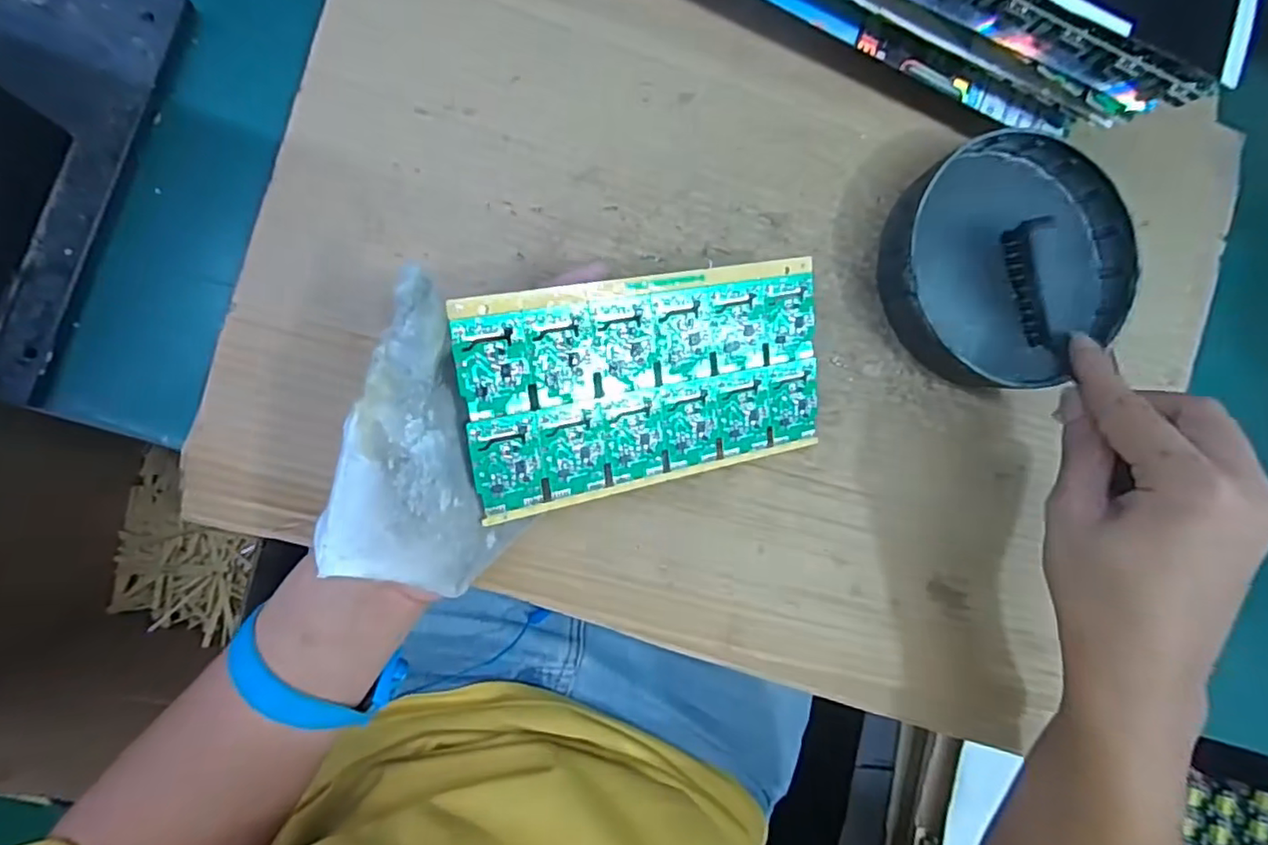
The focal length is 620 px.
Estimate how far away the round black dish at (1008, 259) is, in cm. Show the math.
Endpoints: (876, 264), (1139, 264)
Actual size ≈ 14.3 cm
Apparent size = 1139 − 876 = 263 px
Depth = focal length × actual size ÷ apparent size = 620 × 14.3 ÷ 263 = 33.7 cm
